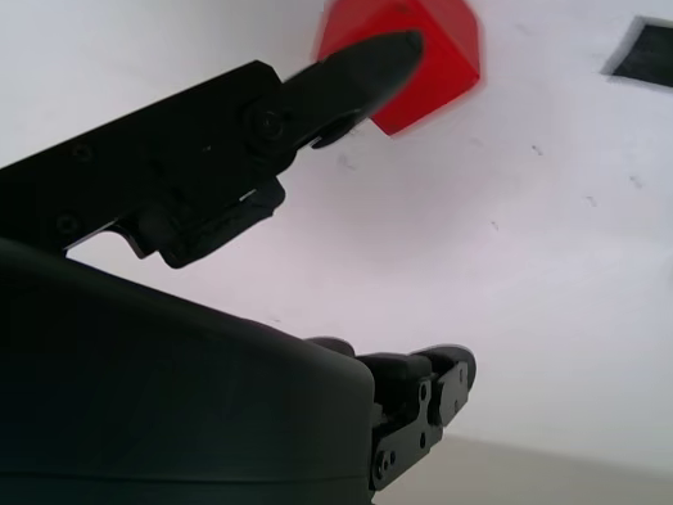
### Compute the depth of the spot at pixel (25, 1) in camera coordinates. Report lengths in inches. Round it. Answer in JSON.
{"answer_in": 10}

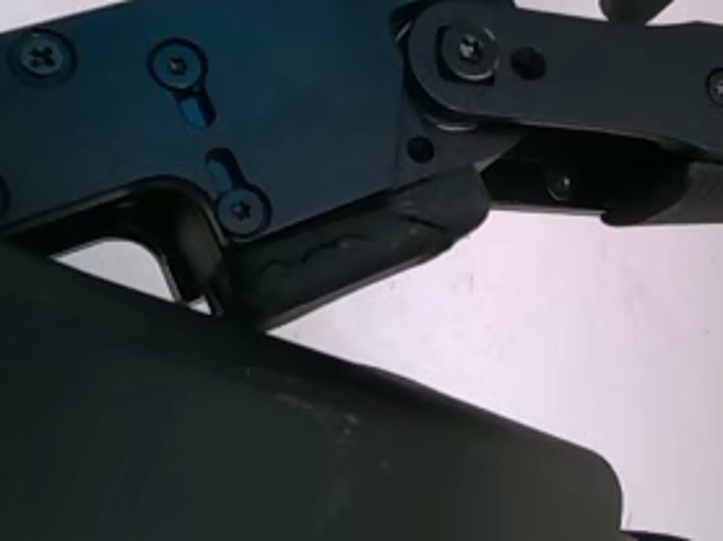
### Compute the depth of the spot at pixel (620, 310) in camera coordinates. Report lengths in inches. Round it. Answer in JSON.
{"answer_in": 19}

